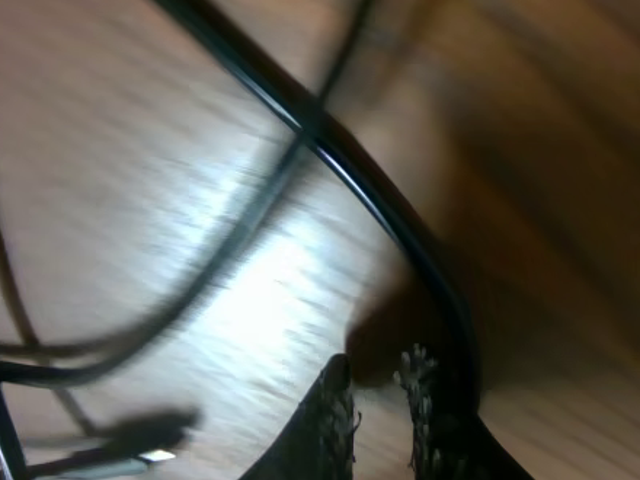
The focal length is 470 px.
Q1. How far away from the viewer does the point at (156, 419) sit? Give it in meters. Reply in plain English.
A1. The point at (156, 419) sits 0.118 meters from the camera.

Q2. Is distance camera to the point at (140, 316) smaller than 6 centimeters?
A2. No

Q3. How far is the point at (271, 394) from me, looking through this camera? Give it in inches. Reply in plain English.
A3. Looking through the camera, the point at (271, 394) is about 4.2 inches away.

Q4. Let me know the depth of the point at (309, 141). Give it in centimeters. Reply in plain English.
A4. From the viewpoint of this photo, the point at (309, 141) is 8.2 centimeters away.

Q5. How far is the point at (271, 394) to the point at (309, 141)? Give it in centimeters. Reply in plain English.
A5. From the point at (271, 394) to the point at (309, 141) it is 5.8 centimeters.

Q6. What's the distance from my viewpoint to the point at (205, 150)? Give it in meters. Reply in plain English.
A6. In camera coordinates, the point at (205, 150) has a depth of 0.088 meters.

